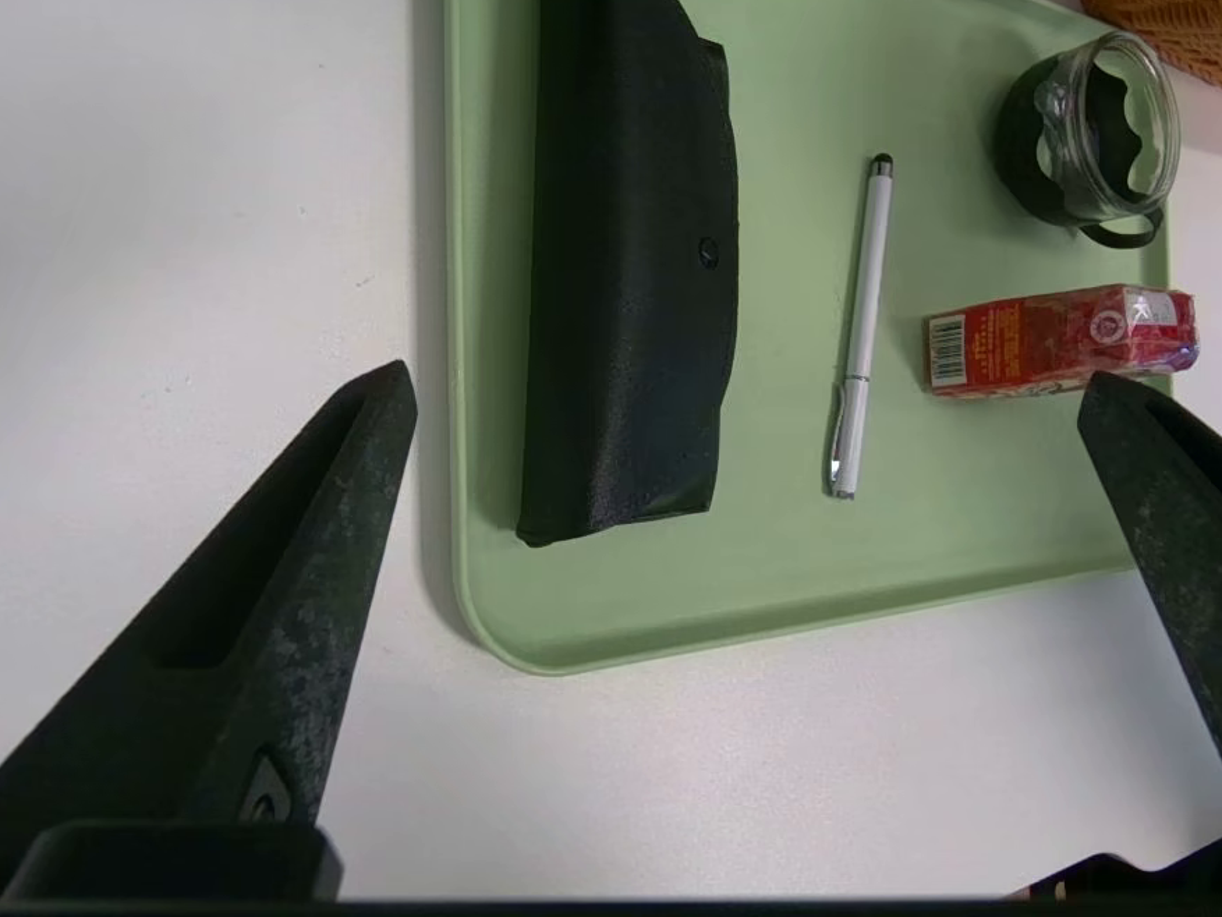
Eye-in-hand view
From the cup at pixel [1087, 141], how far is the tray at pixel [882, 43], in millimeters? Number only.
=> 93
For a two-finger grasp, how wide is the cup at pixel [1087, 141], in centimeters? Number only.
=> 8.3
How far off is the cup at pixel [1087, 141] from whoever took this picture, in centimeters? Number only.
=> 36.7
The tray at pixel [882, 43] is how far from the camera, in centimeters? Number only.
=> 36.9
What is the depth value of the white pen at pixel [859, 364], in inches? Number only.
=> 13.7
